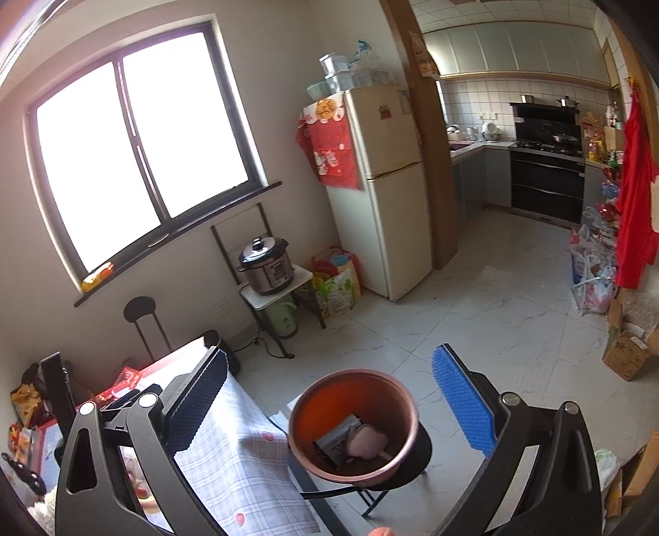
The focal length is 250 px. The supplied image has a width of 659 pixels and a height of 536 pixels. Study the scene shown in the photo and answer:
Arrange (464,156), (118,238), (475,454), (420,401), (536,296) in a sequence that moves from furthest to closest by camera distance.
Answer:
(464,156) > (536,296) > (118,238) > (420,401) > (475,454)

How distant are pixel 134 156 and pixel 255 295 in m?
1.177

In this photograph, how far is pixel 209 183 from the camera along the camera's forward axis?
4.795 ft

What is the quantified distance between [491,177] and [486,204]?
355mm

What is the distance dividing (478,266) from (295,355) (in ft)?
4.979

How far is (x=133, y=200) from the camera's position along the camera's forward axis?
1165 mm

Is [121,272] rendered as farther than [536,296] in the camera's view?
No

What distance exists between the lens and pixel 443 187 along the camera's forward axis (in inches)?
62.65

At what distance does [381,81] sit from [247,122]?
84.7cm

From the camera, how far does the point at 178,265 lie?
4.385ft

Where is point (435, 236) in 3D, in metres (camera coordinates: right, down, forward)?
(0.783, -0.275, 1.724)

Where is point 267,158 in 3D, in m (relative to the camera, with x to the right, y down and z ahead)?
(-0.388, -0.740, 1.483)

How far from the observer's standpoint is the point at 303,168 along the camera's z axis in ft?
5.371

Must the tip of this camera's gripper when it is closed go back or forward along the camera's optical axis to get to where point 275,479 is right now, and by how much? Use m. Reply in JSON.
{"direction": "forward", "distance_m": 0.203}

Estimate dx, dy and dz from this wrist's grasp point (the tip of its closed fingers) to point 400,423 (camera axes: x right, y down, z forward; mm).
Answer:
(158, 294, 348)

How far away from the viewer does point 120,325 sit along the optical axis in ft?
3.781

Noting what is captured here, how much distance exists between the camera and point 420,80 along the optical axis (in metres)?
1.174

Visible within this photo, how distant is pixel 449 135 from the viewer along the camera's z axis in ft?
7.926

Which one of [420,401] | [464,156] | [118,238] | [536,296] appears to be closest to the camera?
[420,401]

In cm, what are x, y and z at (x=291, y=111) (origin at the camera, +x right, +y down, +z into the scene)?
(-24.4, -108.9, 143.9)

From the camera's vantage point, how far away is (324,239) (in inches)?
75.61

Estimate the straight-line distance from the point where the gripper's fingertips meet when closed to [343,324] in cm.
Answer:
156.7

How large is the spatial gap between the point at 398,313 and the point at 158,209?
1678 millimetres

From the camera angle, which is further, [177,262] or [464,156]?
[464,156]

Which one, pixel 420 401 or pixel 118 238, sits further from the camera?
pixel 118 238

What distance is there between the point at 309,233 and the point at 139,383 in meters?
1.477

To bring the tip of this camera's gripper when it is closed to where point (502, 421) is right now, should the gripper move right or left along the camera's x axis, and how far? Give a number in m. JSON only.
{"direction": "right", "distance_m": 0.057}
